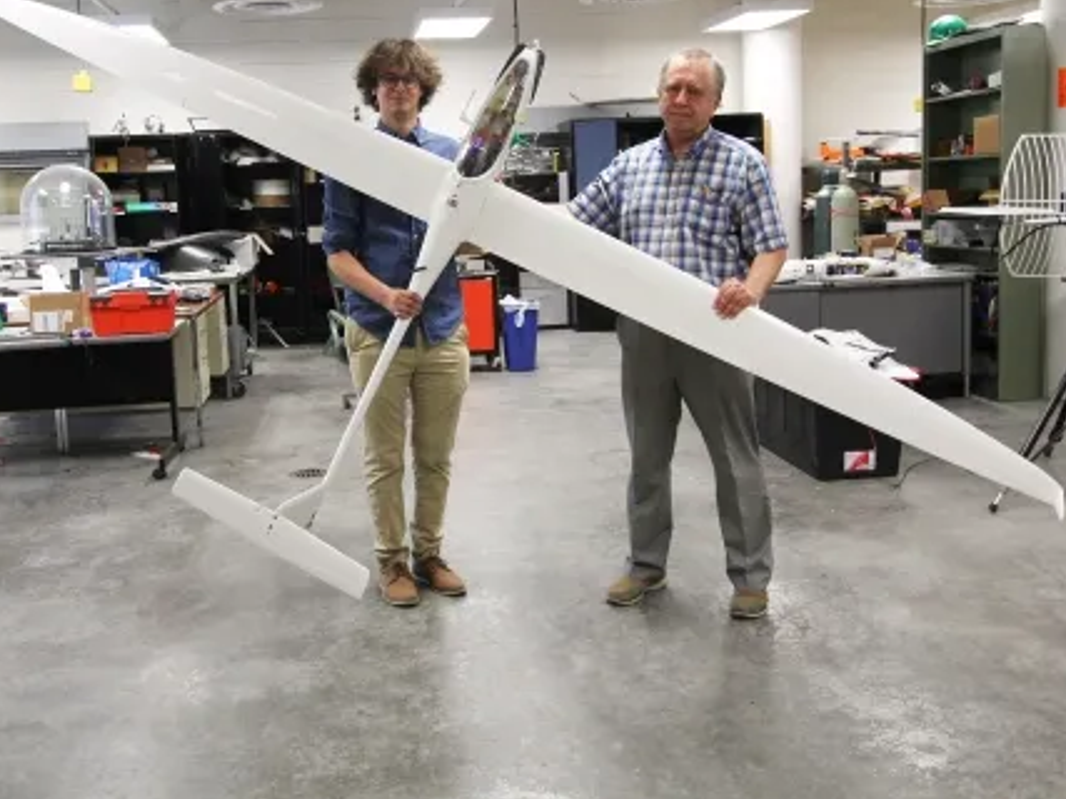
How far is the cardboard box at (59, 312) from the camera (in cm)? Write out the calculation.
Opposite edges: (28, 312), (90, 312)
True size ≈ 28.6 cm
Size in pixels = 90 - 28 = 62 px
Focal length ≈ 970 px
Depth = focal length × true size / size in pixels = 970 × 28.6 / 62 = 447.5 cm
